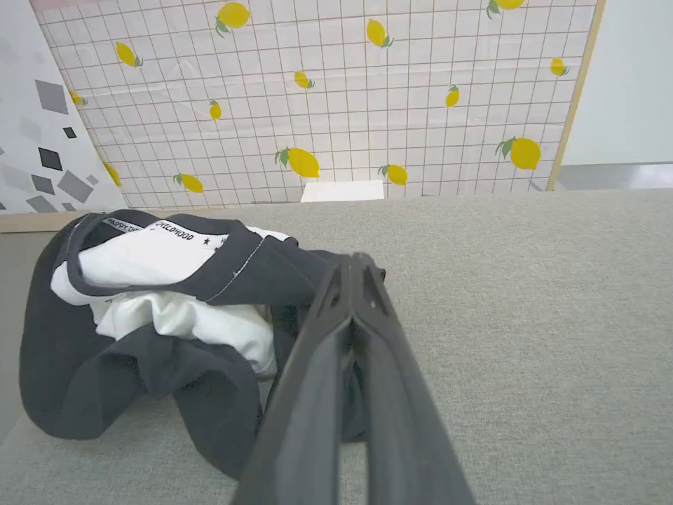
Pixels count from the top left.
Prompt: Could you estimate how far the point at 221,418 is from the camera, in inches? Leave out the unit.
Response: 8.3

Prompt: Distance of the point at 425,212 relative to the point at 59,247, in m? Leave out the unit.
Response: 0.352

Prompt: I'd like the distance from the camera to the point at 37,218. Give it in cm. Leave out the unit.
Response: 113.7

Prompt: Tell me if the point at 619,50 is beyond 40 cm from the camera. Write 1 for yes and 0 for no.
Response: 1

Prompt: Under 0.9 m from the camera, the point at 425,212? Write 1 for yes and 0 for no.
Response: 1

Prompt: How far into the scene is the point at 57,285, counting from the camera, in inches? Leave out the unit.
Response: 9.2

